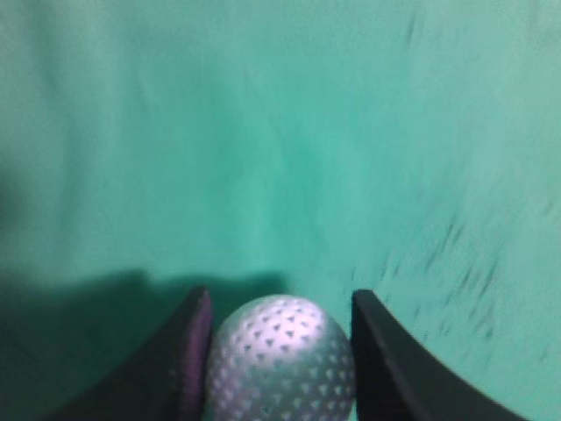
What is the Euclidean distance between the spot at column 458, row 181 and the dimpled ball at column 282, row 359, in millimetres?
106 millimetres

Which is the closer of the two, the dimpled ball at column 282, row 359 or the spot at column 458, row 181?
the dimpled ball at column 282, row 359

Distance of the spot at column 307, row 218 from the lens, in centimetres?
17.4 centimetres

